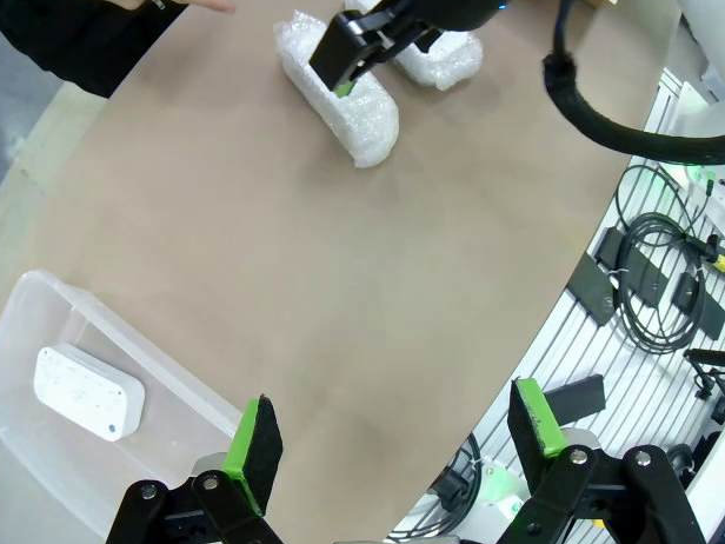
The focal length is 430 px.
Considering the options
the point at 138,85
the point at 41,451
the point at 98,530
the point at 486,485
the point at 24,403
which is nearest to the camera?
the point at 98,530

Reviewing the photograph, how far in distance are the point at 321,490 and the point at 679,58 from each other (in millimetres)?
1082

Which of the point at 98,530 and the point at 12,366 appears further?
the point at 12,366

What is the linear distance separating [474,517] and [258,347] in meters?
0.410

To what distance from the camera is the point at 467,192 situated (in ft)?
1.515

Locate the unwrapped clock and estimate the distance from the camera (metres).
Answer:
(90, 391), 0.385 metres

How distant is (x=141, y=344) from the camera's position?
0.399 metres

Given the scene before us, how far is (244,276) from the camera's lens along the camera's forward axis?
449 mm

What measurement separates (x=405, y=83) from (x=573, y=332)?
44.5 cm

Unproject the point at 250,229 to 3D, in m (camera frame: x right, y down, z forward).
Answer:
(-0.122, -0.047, 0.452)

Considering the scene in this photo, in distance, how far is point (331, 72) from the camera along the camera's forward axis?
25.4 cm

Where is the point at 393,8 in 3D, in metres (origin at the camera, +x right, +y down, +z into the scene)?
(0.018, -0.156, 0.220)

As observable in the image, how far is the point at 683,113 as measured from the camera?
61.3 centimetres

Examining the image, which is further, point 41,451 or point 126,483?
point 126,483

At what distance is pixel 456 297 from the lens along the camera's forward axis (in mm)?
455

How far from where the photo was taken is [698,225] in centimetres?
61.9

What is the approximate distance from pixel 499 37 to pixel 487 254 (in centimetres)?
28.9

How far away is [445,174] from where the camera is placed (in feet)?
1.515
